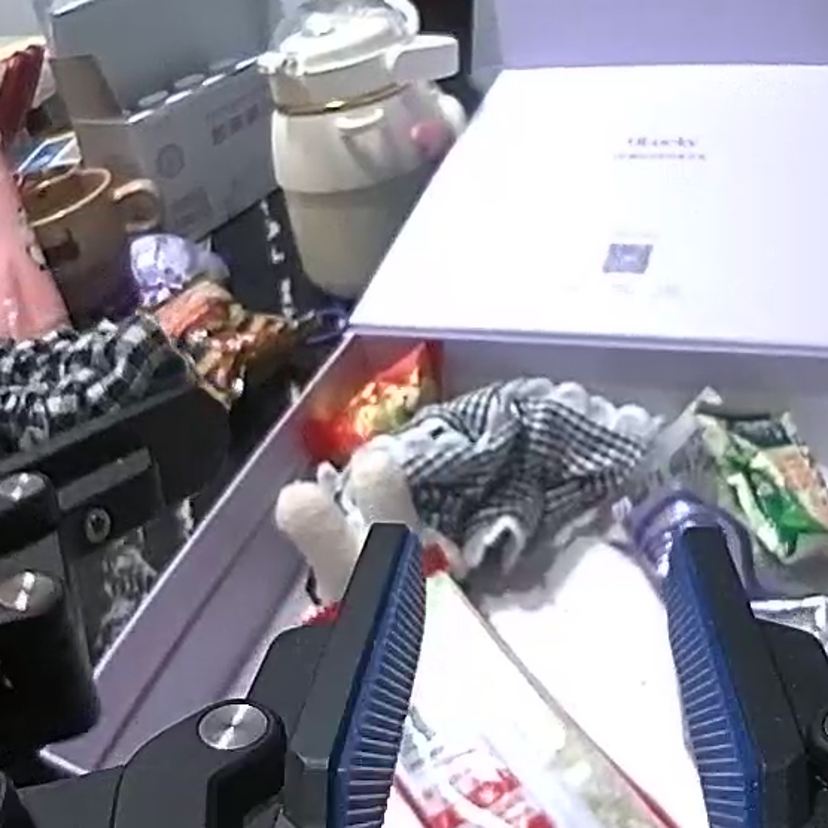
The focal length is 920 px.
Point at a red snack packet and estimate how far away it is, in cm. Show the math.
Pixel: (402, 390)
Edges: (308, 451), (436, 369)
Size in pixels = sqrt((436 - 308)**2 + (451 - 369)**2) = 152 px
Real size ~ 6.1 cm
Distance = focal length * real size / size in pixels = 920 * 6.1 / 152 = 36.9 cm
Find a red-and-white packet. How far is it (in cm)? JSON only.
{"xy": [544, 827], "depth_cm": 22.9}
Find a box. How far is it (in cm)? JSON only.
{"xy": [658, 215], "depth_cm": 39.7}
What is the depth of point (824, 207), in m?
0.382
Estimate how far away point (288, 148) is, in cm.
46.6
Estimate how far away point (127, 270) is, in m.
0.527
